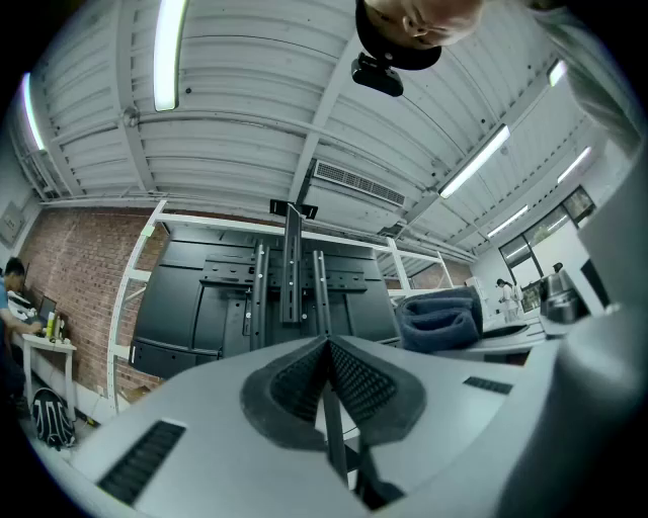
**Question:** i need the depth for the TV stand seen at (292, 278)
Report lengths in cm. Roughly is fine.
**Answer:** Its depth is about 56 cm.

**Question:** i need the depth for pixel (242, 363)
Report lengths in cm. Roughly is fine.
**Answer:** Its depth is about 7 cm.

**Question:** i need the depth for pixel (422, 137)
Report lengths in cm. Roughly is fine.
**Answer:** Its depth is about 127 cm.

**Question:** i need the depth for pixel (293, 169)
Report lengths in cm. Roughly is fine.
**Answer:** Its depth is about 163 cm.

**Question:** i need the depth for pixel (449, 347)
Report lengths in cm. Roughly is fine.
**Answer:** Its depth is about 8 cm.

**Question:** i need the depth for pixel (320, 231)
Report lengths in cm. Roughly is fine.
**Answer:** Its depth is about 211 cm.

